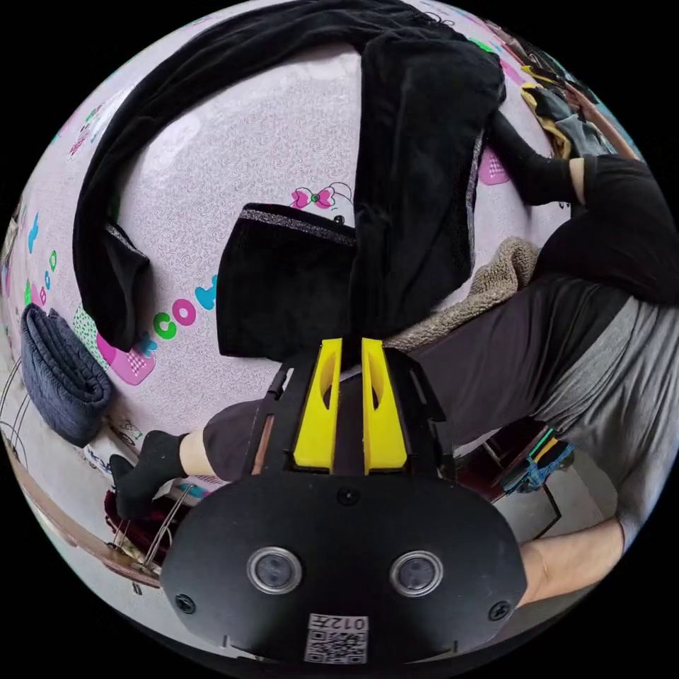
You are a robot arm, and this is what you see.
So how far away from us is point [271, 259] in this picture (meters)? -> roughly 0.19 m
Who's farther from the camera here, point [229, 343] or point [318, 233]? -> point [229, 343]
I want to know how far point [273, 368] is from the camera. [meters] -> roughly 0.26 m
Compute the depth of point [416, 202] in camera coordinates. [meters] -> roughly 0.19 m
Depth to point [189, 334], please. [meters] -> roughly 0.21 m
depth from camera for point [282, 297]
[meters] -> roughly 0.22 m
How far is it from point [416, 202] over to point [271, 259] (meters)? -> roughly 0.18 m
